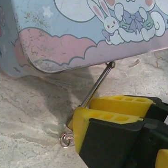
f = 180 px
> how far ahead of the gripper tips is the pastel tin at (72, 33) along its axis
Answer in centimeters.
4.1 centimeters
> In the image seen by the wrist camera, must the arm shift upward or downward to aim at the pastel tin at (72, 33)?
up
